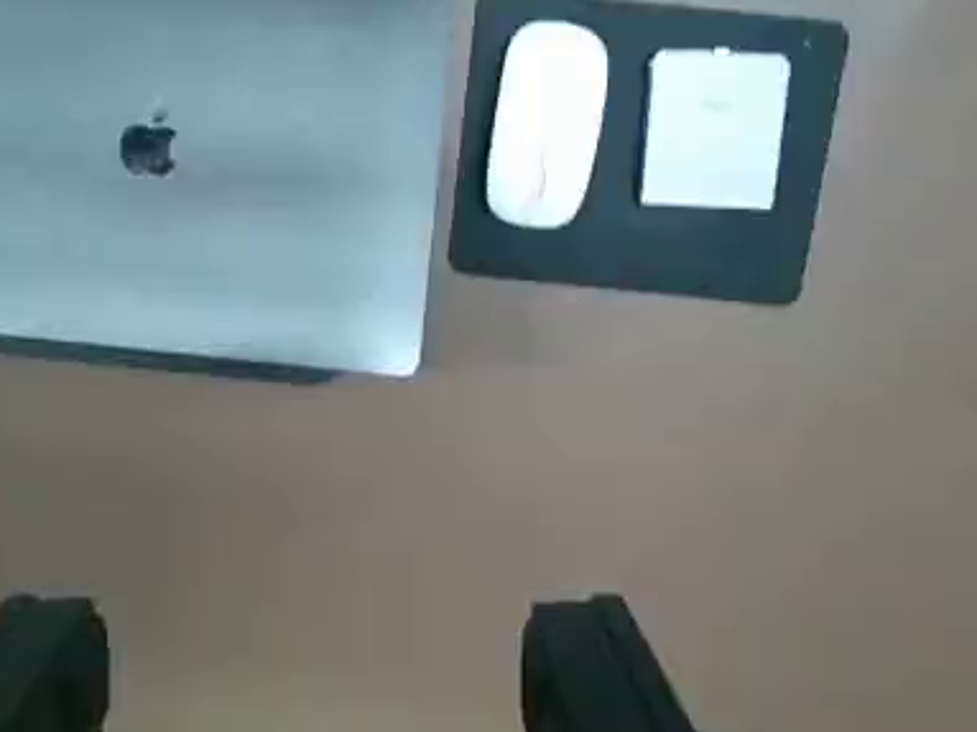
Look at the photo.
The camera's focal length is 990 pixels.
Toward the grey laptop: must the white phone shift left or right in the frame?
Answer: left
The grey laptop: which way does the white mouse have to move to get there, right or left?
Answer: left
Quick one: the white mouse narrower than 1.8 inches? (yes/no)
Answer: No
